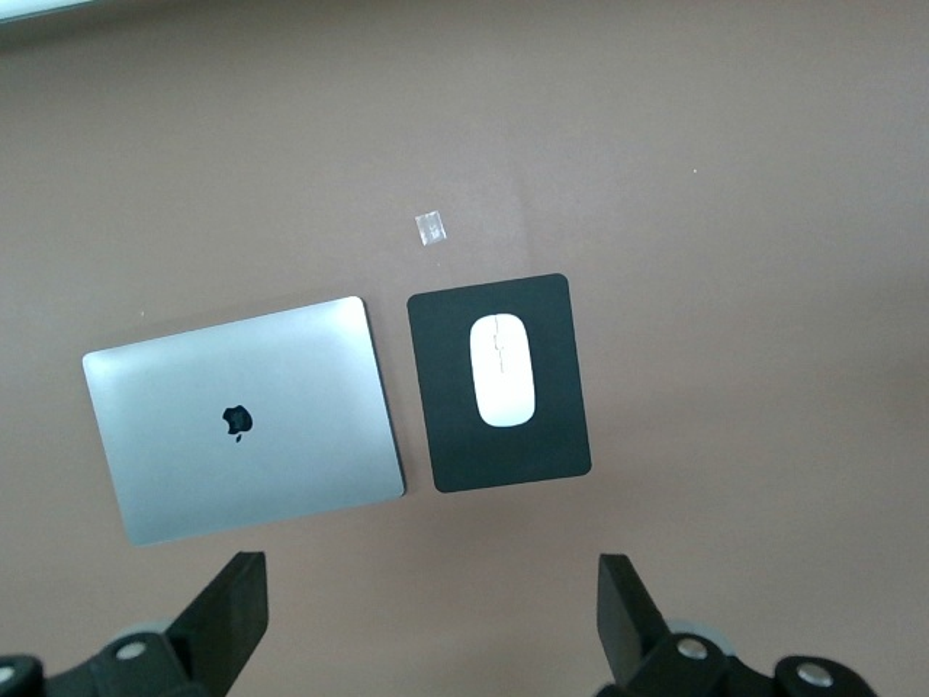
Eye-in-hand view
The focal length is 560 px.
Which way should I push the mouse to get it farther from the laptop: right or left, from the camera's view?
Right
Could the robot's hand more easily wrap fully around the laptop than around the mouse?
No
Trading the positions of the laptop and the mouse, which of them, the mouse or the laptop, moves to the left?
The mouse
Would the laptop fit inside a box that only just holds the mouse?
No
